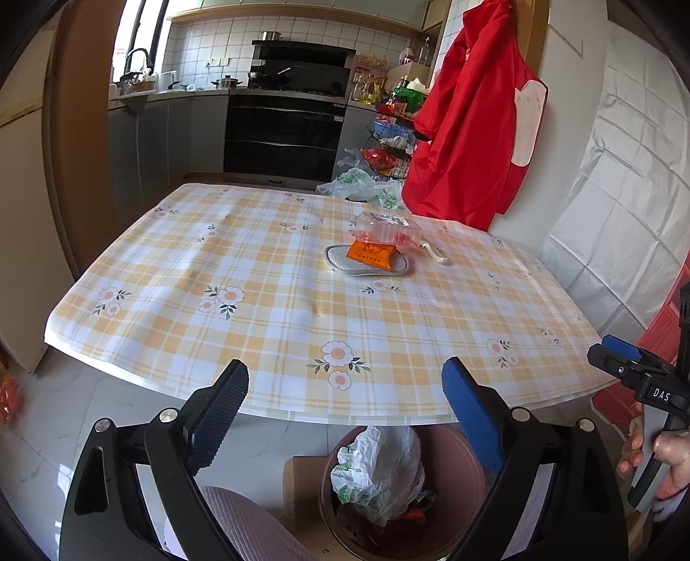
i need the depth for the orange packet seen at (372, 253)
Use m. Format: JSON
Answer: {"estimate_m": 0.467}
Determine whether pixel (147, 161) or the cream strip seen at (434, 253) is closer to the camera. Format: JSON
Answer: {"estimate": "cream strip seen at (434, 253)"}
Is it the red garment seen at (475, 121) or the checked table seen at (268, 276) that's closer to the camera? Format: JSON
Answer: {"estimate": "checked table"}
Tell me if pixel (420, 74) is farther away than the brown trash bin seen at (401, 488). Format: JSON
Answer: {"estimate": true}
